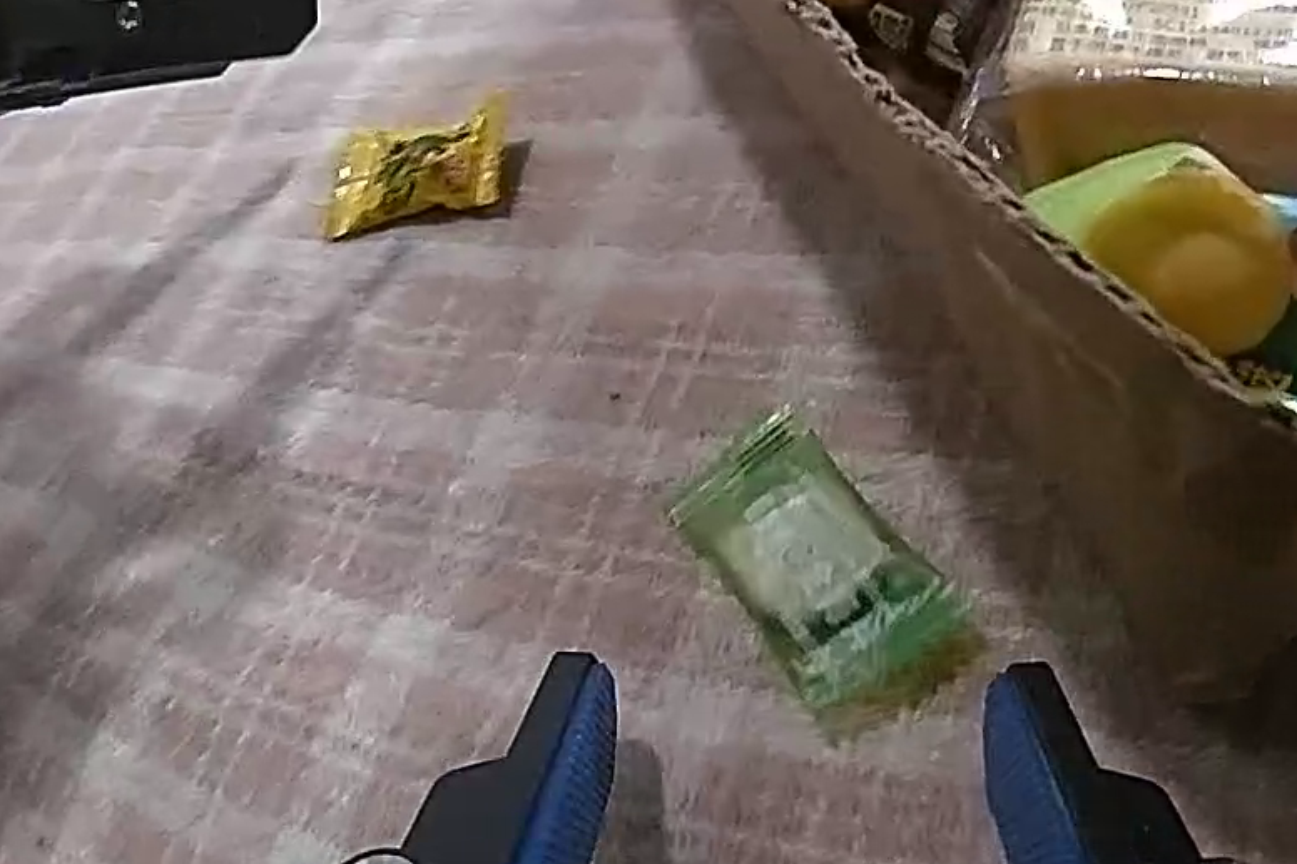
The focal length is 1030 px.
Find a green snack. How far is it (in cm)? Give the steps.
Pixel: (861, 624)
Opposite edges: (759, 634), (882, 520)
Apparent span = √((882 − 759)² + (634 − 520)²) = 168 px
Real span ≈ 2.3 cm
Distance from the camera = focal length × real span ÷ apparent span = 1030 × 2.3 ÷ 168 = 14.1 cm
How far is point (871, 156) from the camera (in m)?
0.130
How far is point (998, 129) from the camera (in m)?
0.153
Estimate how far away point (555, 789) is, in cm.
9.5
